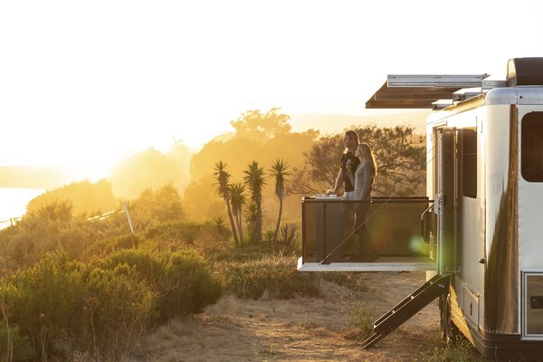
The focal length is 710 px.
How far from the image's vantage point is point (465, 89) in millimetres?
8391

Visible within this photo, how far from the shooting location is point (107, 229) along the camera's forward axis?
2972 centimetres

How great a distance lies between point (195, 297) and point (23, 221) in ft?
81.4

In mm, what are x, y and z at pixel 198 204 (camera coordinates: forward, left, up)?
(63531, 6495, -2138)

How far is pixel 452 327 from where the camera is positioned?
9.44 metres

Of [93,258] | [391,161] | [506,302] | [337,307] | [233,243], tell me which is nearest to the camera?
[506,302]

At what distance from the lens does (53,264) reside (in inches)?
371

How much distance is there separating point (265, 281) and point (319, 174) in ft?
73.8

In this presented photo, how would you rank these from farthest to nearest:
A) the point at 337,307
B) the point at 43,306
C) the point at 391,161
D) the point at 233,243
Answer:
the point at 391,161 > the point at 233,243 > the point at 337,307 > the point at 43,306

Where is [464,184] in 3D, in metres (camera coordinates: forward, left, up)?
(7.96, -2.16, -0.04)

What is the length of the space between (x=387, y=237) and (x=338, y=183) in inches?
42.8

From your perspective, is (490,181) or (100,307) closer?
(490,181)

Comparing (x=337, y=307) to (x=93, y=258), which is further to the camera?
(x=93, y=258)

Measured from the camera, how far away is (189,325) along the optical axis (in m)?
10.9

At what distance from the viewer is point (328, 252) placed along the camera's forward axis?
9.60m

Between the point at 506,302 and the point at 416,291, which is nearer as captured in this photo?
the point at 506,302

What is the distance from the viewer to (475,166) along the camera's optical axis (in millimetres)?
7566

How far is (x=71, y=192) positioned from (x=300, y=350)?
49244mm

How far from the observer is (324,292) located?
15.2m

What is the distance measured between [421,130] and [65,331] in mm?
30555

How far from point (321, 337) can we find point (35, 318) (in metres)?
4.54

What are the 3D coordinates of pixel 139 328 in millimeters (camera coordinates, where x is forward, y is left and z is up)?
(9766, 1804, -2015)

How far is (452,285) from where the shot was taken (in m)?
8.85
